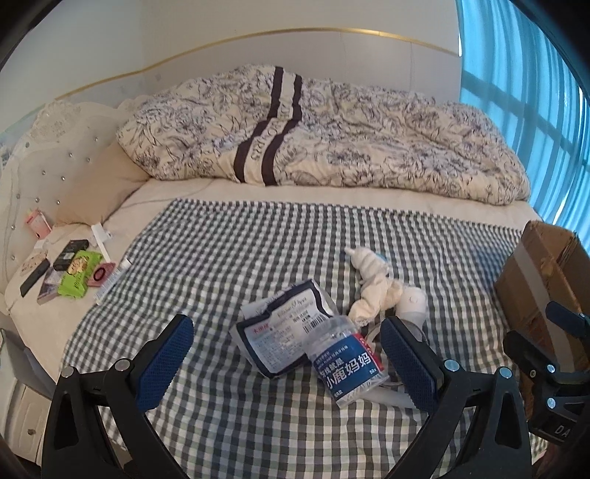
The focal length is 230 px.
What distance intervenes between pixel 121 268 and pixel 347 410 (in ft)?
1.548

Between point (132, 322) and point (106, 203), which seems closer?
point (132, 322)

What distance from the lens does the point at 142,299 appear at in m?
0.343

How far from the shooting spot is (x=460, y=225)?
0.413 m

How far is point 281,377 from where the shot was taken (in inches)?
9.56

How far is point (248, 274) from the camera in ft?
1.226

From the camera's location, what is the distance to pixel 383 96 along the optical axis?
0.695m

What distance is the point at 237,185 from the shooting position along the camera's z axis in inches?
24.65

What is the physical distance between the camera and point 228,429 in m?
0.195

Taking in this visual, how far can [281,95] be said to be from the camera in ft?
2.416

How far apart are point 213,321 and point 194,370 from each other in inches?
3.18

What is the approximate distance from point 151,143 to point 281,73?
598 mm

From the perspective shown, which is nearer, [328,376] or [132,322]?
[328,376]

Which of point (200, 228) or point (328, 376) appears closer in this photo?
point (328, 376)

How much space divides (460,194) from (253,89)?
802mm

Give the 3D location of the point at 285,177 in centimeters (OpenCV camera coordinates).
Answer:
(-0.1, -20.3, 58.8)

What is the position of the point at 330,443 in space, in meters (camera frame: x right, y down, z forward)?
(0.049, 0.207, 0.180)
